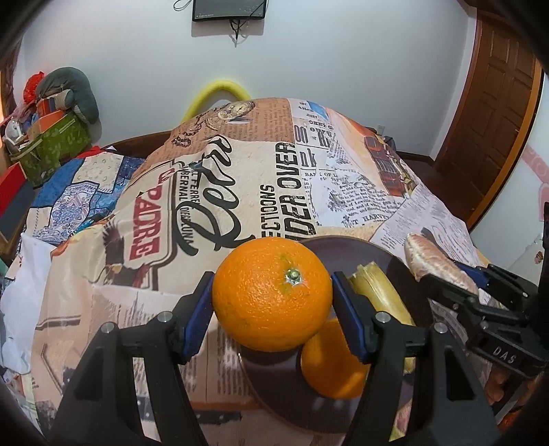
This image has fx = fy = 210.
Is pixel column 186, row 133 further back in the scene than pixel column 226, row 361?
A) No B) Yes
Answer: B
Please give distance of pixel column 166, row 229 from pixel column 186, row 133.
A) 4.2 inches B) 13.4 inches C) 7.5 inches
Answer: B
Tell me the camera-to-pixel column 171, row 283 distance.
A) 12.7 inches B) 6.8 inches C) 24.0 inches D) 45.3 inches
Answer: B
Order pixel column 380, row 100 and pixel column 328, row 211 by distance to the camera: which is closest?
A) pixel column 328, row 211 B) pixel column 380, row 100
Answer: A
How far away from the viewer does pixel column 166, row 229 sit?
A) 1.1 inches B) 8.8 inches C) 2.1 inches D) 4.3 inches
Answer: B
